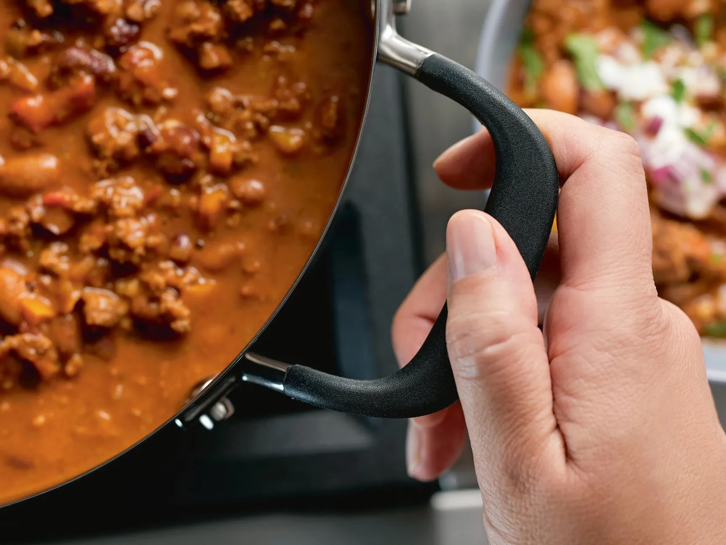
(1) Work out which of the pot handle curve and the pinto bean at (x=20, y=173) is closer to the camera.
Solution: The pot handle curve.
